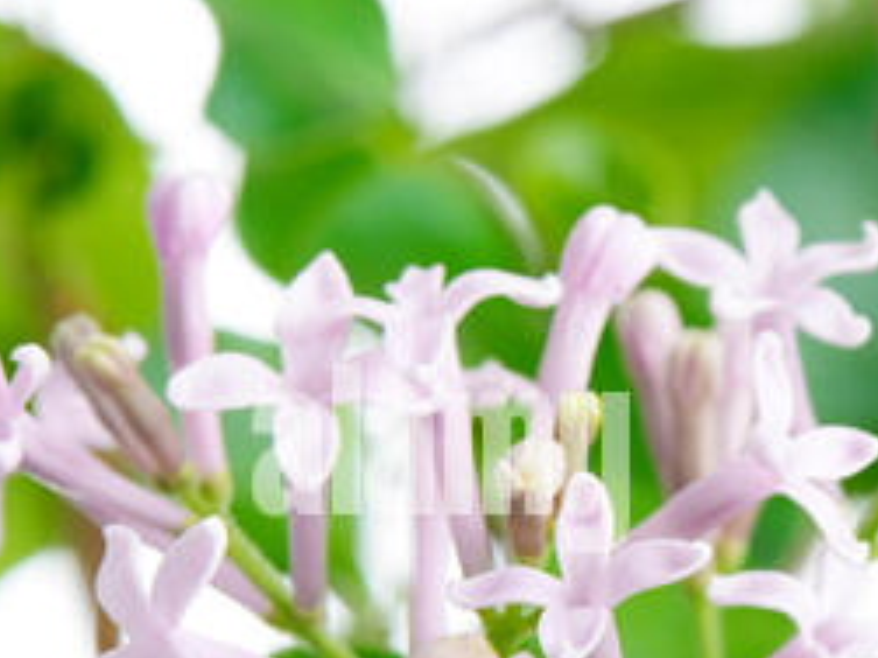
Estimate how far from the lens the slender flower tube @ x=292, y=404 is. (in centimetres) Number only. Answer: 13.1
Estimate how far from the lens the unopened flower bud @ x=120, y=397 is. (in centimetres) Number only. Answer: 13.8
Estimate how far from the lens the spot at x=557, y=173 is. (in centimetres) Number only. Answer: 17.3
Estimate how far from the lens the spot at x=708, y=348 is. (in centimetres) Number only. Answer: 14.2
Estimate how far from the lens the spot at x=204, y=477 is. (in centimetres) Number only. Answer: 14.2
Estimate how far from the lens the spot at x=152, y=484 is. (in centimetres) Number only. Answer: 14.1
How far would I have to move to get from the slender flower tube @ x=292, y=404 to the unopened flower bud @ x=120, y=397 in a straight line? (in centimetres) Number only. Answer: 1.0
